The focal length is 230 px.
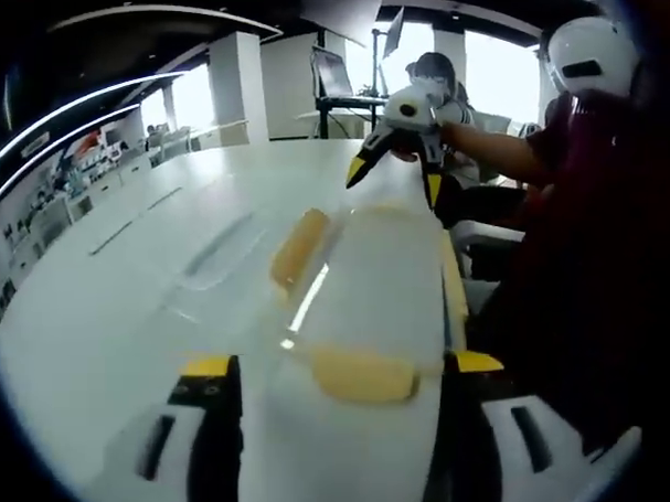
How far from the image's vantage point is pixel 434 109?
269 mm

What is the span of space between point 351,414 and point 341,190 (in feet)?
1.060

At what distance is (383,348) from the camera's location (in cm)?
15.1

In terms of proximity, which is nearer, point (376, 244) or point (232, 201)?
point (376, 244)

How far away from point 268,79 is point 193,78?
205.8 cm

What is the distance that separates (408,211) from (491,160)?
0.203m

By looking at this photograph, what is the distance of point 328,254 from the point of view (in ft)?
0.782

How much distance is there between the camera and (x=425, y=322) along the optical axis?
0.164m

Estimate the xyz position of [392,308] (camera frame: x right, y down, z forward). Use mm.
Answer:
(46, 46, 179)

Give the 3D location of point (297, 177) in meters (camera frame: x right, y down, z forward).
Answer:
(-0.074, -0.145, 0.436)

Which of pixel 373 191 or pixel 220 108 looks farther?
pixel 220 108

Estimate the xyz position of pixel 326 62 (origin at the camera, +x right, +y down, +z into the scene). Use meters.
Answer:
(-0.040, -0.782, 0.730)

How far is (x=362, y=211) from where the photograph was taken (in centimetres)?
30.8

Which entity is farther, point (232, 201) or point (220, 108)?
point (220, 108)

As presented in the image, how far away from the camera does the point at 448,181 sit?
91.8cm

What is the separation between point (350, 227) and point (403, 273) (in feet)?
0.309

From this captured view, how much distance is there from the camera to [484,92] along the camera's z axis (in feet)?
9.828

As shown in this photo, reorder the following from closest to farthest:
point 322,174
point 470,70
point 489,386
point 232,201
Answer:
point 489,386
point 232,201
point 322,174
point 470,70

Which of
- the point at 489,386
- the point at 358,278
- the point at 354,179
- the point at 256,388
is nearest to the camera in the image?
the point at 489,386

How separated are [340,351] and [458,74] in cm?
503.4

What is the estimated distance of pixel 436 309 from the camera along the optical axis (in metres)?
0.173

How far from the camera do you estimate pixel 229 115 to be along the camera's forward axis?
11.414 ft

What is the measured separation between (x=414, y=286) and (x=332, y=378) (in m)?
0.107
